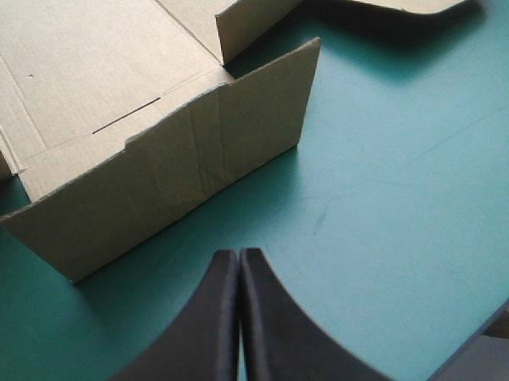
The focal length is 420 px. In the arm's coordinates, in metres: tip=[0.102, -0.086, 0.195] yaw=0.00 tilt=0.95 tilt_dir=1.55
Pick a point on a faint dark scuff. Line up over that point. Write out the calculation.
Faint dark scuff: pixel (319, 220)
Going straight down, the gripper lands at: (232, 362)
Gap right in the image ≈ 0.061 m
Gap up in the image ≈ 0.085 m
Image right, in the arm's axes = (cos(yaw), sin(yaw)) = (cos(0.00), sin(0.00)) = (1.000, 0.000)
Image up, in the arm's axes = (-sin(yaw), cos(yaw)) = (0.000, 1.000)
Move = gap right · image right + gap up · image up = 0.061 · (1.000, 0.000) + 0.085 · (0.000, 1.000) = (0.061, 0.085) m
New position = tip + move = (0.102, -0.086) + (0.061, 0.085) = (0.163, -0.001) m
Length of the move = √(0.061² + 0.085²) = 0.105 m
Lined up before moving (within 0.02 m)? 0.105 ≥ 0.02, so no
